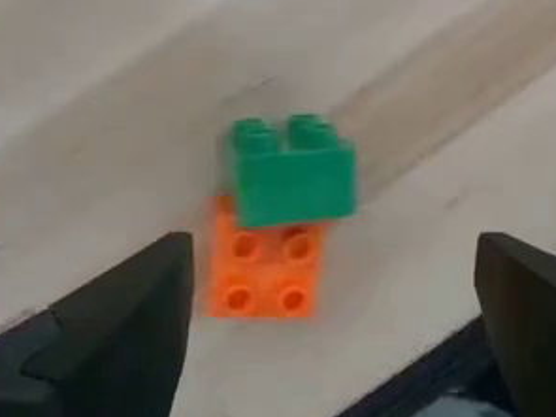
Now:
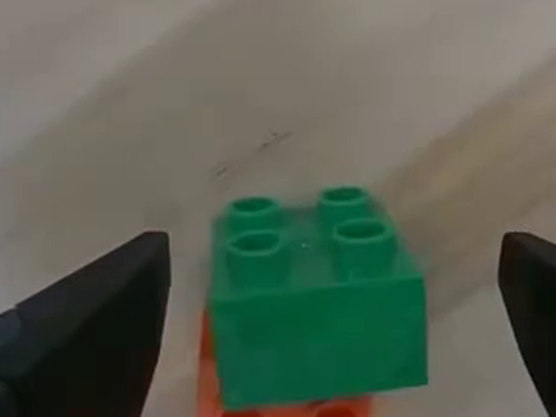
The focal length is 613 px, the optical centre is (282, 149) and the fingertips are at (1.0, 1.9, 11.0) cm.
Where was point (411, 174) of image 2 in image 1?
[345, 107]
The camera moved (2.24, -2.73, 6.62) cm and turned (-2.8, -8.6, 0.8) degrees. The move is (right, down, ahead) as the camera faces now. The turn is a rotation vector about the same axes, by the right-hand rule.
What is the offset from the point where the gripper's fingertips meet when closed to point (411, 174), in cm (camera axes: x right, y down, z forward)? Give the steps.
Same point in image 1: (345, 107)
Lens distortion: small
With the camera's turn undone = (345, 107) rotated by (2.8, 8.6, -0.8) degrees = (440, 74)
Shift in y = 74 − 174 = -100 px
Pixels from centre = 74 − 149 = -75 px
Depth = (focal length × move down − pixels from centre × move ahead) ÷ shift = (613 × (-2.73) − (-75) × 6.62) ÷ (-100) = (-1673.49 − (-496.5)) ÷ (-100) = -1176.99 ÷ (-100) = 11.8 cm
Right of the camera = (x − centre x) × depth ÷ focal length = (411 − 282) × 11.8 ÷ 613 = 2.5 cm
Down from the camera = (y − centre y) × depth ÷ focal length = (174 − 149) × 11.8 ÷ 613 = 0.5 cm
From the fingertips = (right, down, depth) − fingertips = (2.5, 0.5, 11.8) − (1.0, 1.9, 11.0) = (1.5, -1.4, 0.8) cm
Between the fingers? maybe
